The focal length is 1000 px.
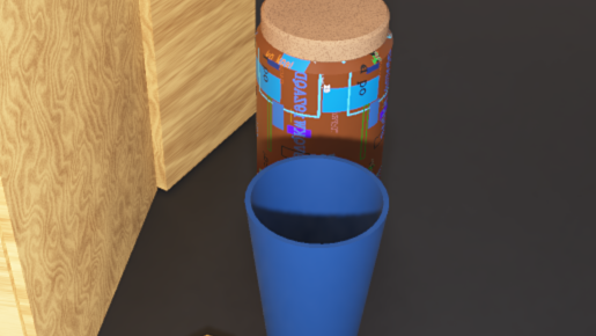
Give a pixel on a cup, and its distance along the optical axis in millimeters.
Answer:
[315,276], 530 millimeters

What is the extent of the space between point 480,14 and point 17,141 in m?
0.570

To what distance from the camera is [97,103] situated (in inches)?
22.30

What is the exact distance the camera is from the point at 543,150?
76.6 centimetres

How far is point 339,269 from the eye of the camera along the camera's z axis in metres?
0.529

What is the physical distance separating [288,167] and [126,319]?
14.7cm

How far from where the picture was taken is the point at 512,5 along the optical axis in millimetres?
942

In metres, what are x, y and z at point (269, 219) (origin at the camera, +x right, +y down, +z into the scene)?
(-0.017, 0.030, 0.579)

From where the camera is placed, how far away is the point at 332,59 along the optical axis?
604mm

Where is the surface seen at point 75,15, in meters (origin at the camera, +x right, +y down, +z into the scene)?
(-0.113, -0.078, 0.517)

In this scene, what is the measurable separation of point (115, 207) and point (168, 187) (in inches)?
3.82

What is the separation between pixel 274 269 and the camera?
1.765 feet

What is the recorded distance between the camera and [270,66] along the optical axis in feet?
2.039

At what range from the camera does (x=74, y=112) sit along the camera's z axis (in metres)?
0.530

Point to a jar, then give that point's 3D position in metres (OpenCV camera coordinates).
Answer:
(322,73), at (0.015, -0.057, 0.606)
